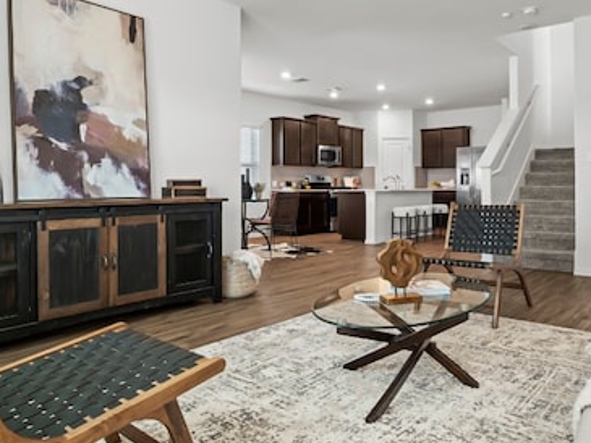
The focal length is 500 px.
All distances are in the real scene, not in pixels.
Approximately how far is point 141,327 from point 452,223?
8.48ft

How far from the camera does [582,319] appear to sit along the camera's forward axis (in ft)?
11.5

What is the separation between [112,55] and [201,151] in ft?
3.71

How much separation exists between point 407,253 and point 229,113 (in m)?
2.82

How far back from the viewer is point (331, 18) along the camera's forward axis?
5.08m

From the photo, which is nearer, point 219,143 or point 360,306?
point 360,306

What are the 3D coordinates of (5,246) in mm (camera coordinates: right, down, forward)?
(-1707, 135, 3069)

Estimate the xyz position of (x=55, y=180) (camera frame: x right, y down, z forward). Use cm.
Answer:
(-167, -30, 358)

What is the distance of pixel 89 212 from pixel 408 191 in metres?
6.50

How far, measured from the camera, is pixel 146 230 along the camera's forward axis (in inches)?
147

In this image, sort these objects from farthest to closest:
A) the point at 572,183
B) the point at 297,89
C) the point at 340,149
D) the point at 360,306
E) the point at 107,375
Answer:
the point at 340,149 → the point at 297,89 → the point at 572,183 → the point at 360,306 → the point at 107,375

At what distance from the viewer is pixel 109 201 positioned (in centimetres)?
355

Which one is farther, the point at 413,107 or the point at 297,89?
the point at 413,107

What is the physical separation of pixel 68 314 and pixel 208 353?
1030mm

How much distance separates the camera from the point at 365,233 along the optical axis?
839 centimetres

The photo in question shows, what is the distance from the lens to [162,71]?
4.22m

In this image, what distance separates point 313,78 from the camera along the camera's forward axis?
8.01 metres

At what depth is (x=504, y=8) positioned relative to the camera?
4683 millimetres

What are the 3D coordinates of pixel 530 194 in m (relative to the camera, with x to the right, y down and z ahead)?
(3.13, -0.36, 6.44)

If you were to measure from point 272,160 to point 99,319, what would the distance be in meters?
6.71

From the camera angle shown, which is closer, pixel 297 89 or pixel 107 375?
pixel 107 375

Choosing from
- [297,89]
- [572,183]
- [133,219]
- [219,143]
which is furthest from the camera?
[297,89]

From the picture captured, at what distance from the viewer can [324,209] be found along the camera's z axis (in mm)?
10251
